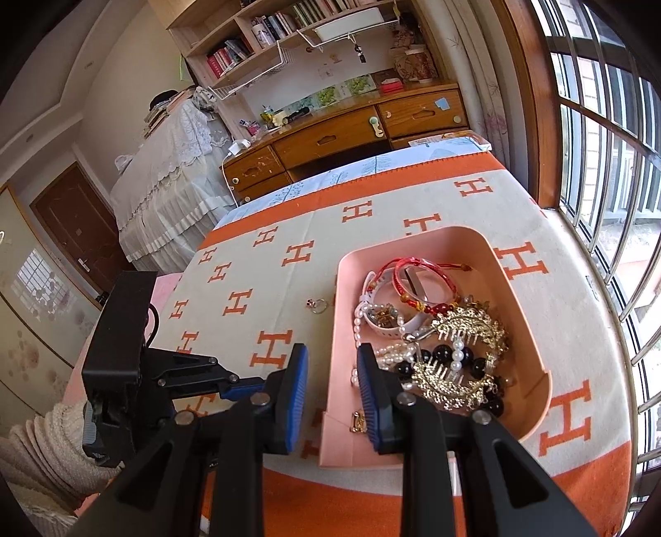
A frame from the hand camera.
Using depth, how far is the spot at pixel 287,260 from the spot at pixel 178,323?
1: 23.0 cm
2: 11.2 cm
1
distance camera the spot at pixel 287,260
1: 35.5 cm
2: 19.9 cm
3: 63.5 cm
1
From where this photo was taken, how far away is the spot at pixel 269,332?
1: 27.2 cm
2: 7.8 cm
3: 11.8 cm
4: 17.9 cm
1
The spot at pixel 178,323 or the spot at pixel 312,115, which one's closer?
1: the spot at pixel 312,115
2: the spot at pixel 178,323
2
